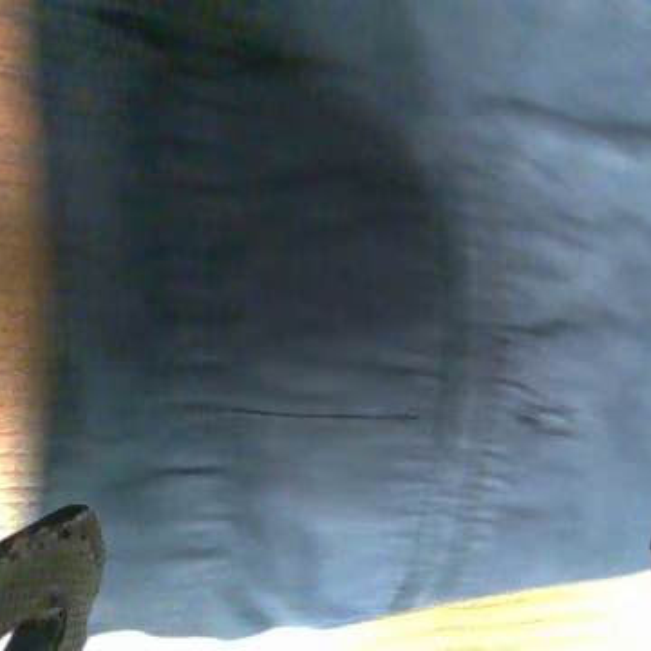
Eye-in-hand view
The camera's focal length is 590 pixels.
From the wrist camera, does the navy garment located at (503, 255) show up left or right of the gripper? Tell me briefly. My answer: right.
Can you tell how far the navy garment is from the camera? Tell me briefly. Depth: 21.0 centimeters.
